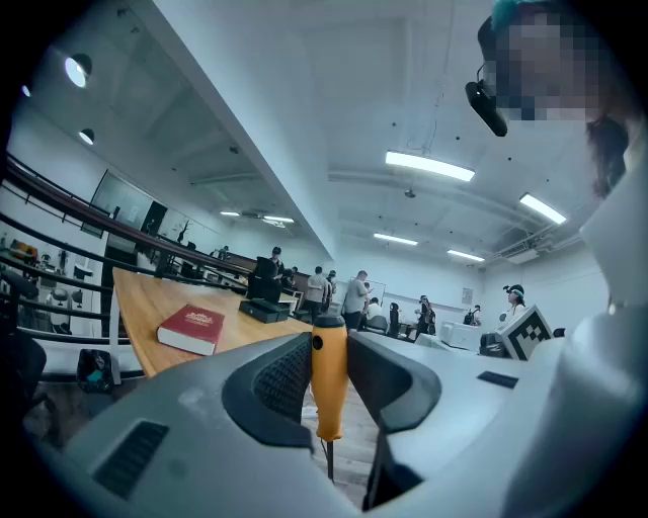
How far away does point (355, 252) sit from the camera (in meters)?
5.195

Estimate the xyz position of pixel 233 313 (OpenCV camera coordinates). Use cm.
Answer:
(-52.2, 29.6, 75.8)

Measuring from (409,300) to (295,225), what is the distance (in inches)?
181.36

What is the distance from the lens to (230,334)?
52.6 centimetres

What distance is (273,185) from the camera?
1.696 metres

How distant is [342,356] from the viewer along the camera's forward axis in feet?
0.312

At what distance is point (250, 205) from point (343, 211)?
3349mm

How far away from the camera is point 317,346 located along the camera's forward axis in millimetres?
96

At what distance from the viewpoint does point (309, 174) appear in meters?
2.255

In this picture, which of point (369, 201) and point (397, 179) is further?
point (369, 201)

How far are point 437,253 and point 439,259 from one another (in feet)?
1.078

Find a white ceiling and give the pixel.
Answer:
(307,84)

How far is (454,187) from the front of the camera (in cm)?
227.2

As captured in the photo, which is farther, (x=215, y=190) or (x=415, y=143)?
(x=215, y=190)

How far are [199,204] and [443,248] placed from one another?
8.245 metres

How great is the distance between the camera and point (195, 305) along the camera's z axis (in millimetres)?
610

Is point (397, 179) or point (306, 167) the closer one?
point (306, 167)

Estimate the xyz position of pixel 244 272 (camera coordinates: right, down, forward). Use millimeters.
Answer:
(-870, 133, 1508)
